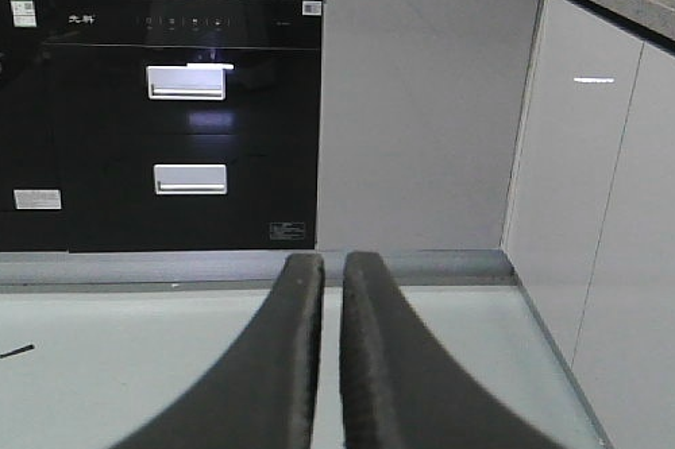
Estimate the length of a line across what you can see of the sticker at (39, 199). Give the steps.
True span ≈ 9.8 cm
Edge pixels: (15, 199), (60, 199)
Span in the image = 60 - 15 = 45 px
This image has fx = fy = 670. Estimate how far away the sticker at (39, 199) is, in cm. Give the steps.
Depth = focal length * true span / span in the image = 670 * 9.8 / 45 = 145.9 cm
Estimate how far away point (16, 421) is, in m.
1.28
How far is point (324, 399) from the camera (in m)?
1.35
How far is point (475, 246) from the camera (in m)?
1.69
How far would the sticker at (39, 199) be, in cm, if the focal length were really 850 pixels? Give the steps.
Depth = focal length * true span / span in the image = 850 * 9.8 / 45 = 185.1 cm
